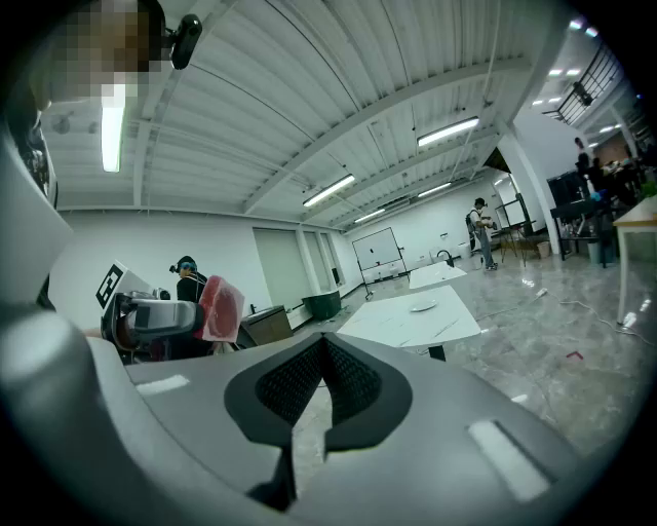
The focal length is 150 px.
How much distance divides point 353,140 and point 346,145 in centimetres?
14.5

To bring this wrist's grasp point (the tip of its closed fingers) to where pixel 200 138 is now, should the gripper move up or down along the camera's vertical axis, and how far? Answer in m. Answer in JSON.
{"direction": "up", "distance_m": 1.387}

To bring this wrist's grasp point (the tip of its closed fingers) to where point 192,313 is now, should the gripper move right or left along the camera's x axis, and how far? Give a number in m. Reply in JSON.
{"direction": "left", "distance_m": 0.107}

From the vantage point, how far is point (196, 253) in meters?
2.19

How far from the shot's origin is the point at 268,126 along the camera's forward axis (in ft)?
4.94

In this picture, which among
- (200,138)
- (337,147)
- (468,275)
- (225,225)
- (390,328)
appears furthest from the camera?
(225,225)

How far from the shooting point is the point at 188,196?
2034 millimetres

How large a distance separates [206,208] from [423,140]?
388.5 cm

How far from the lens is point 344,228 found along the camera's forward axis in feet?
18.14

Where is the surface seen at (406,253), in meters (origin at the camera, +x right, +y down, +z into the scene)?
(2.903, -0.097, 5.258)

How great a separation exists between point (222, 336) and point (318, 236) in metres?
5.04

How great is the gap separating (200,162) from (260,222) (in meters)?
2.04

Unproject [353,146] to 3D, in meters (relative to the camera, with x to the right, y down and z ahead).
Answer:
(0.470, -1.863, 2.296)

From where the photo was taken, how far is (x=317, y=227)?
521.2 centimetres

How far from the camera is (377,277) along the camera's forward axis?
533.1 cm

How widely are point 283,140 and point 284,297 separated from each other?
10.473ft

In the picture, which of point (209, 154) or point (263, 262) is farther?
point (263, 262)

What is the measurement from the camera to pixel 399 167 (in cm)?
311.3

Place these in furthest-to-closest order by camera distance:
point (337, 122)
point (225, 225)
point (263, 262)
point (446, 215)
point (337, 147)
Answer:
point (446, 215)
point (263, 262)
point (225, 225)
point (337, 147)
point (337, 122)

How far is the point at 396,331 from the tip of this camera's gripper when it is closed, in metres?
0.73

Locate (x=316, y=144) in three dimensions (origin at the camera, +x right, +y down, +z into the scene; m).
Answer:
(-0.133, -1.596, 1.936)

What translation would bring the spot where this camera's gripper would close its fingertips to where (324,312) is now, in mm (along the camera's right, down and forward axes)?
(-22, 1362, 3606)

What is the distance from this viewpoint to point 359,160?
274.8 centimetres

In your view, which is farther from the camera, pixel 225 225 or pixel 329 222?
pixel 329 222

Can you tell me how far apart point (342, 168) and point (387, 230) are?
2.08 m

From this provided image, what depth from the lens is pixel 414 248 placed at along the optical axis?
511.4cm

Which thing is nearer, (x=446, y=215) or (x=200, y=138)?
(x=200, y=138)
